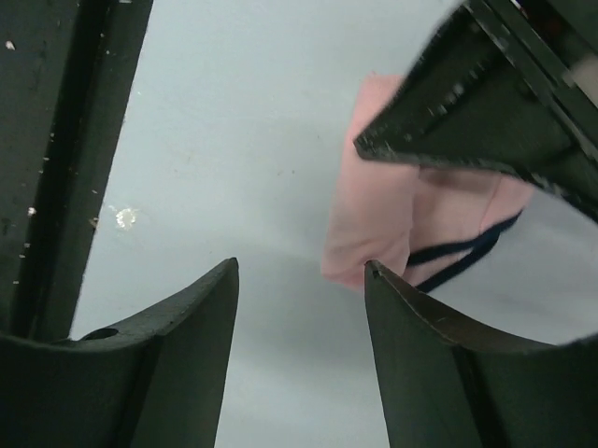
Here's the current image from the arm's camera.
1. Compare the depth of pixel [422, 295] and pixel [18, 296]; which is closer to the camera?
pixel [422, 295]
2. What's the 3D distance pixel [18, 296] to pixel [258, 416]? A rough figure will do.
6 inches
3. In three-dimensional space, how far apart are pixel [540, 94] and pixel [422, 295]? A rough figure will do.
3 inches
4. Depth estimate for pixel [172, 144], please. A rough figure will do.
8 inches
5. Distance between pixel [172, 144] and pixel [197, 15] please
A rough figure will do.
3 inches
